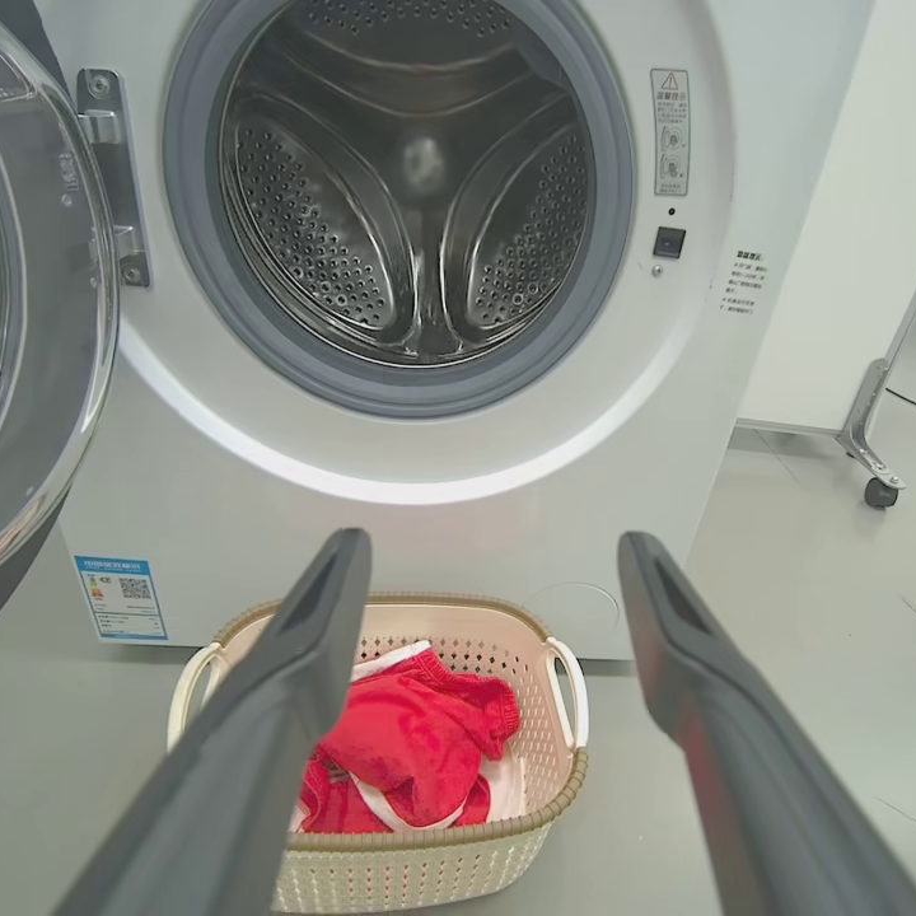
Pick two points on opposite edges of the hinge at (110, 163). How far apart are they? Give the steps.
Actual size ~ 13.4 cm
Endpoints: (93, 69), (132, 285)
Size in the image = sqrt((132 - 93)**2 + (285 - 69)**2) = 219 px
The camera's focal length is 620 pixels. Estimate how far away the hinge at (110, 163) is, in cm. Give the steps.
Depth = focal length * actual size / size in the image = 620 * 13.4 / 219 = 37.9 cm
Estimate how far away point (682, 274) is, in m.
0.465
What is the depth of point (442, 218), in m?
0.737
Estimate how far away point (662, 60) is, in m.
0.390
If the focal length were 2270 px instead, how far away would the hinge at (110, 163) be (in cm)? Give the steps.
Depth = focal length * actual size / size in the image = 2270 * 13.4 / 219 = 138.9 cm
